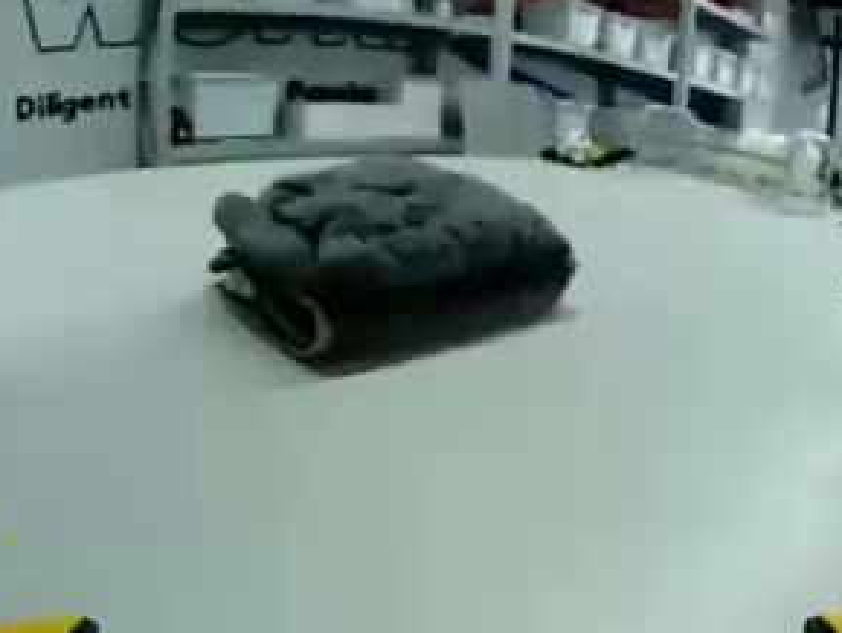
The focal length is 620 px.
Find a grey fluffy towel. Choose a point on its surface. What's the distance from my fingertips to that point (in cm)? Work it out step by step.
Where the fingertips would meet: pixel (436, 598), depth ≈ 12.4 cm
Grey fluffy towel: pixel (373, 256), depth ≈ 27.5 cm
Ahead = object depth - fingertip depth = 27.5 - 12.4 = 15.1 cm
Right of the fingertips ≈ -3.2 cm
Down from the fingertips ≈ -9.7 cm
Distance = √(ahead² + right² + down²) = √(15.1² + (-3.2)² + (-9.7)²) = 18.2 cm
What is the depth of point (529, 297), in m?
0.349
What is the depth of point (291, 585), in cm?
15.1
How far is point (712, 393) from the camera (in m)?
0.278
